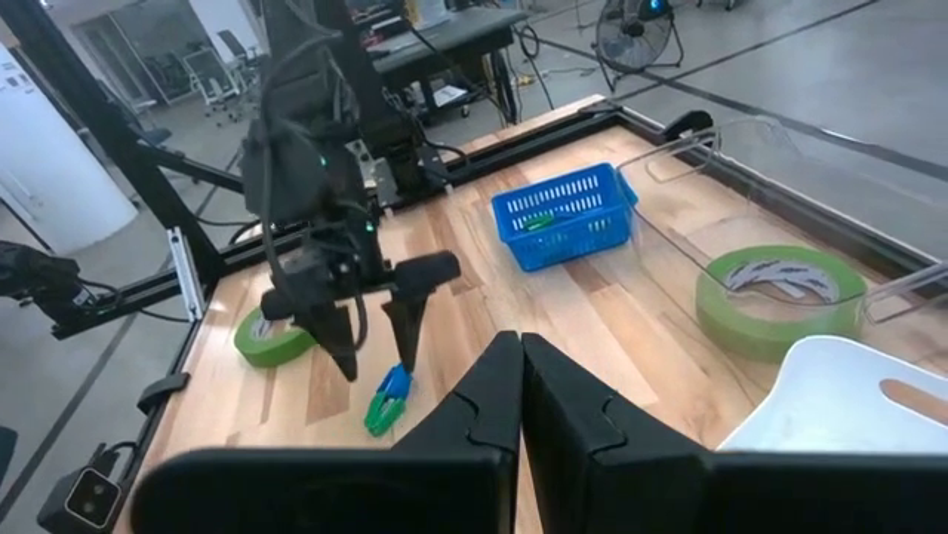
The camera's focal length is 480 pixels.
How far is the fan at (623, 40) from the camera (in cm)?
336.6
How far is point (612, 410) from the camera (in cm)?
6.7
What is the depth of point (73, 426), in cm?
196.4
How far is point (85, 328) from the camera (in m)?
0.788
